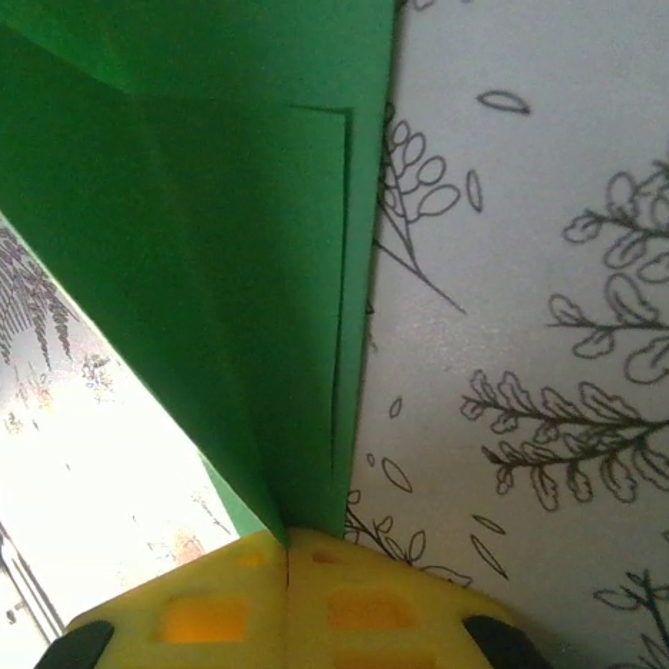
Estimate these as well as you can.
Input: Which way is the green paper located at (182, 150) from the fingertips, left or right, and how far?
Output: 14 mm left
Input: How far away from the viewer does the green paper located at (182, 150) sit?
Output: roughly 75 mm
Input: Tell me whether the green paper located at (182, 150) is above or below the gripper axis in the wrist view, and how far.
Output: 63 mm up
